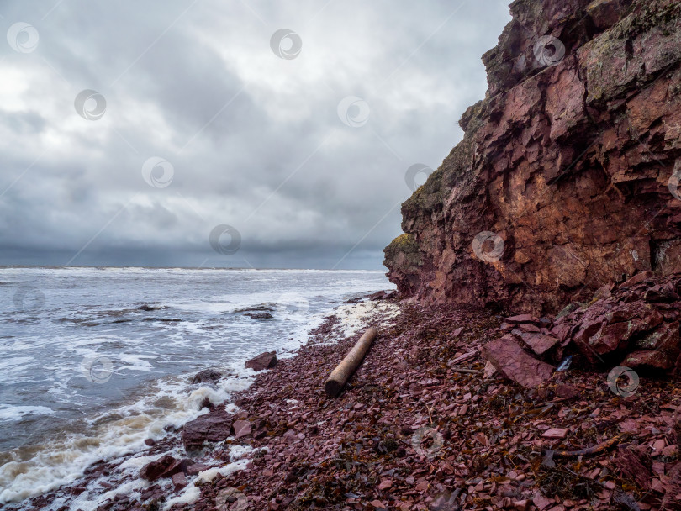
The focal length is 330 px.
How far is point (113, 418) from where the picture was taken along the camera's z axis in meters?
9.41

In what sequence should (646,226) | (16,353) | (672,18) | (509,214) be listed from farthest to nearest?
(16,353), (509,214), (646,226), (672,18)

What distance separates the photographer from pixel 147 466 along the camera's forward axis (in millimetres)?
6789

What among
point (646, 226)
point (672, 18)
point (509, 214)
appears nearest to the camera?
point (672, 18)

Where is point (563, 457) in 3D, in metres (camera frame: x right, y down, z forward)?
(2.79, 2.53, 4.09)

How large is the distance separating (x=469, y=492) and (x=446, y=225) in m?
14.0

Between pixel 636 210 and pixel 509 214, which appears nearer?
pixel 636 210

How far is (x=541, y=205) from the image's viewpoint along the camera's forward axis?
10141mm

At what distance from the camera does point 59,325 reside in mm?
22688

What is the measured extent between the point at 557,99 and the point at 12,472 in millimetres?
15897

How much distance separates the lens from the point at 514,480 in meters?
4.02

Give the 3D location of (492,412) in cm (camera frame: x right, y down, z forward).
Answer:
(267, 276, 577)

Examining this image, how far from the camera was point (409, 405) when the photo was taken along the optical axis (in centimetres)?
705

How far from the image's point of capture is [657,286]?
20.4ft

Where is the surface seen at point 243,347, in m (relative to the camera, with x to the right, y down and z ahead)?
(-5.40, 5.12, 18.20)

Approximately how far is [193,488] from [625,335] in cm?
814

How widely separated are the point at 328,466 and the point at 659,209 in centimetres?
887

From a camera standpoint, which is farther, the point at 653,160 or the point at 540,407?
the point at 653,160

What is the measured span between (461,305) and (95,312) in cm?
3020

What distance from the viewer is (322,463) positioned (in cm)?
552

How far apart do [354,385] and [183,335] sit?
50.7 feet

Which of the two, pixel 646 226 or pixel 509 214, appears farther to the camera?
pixel 509 214

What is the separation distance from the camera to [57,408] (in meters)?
9.98
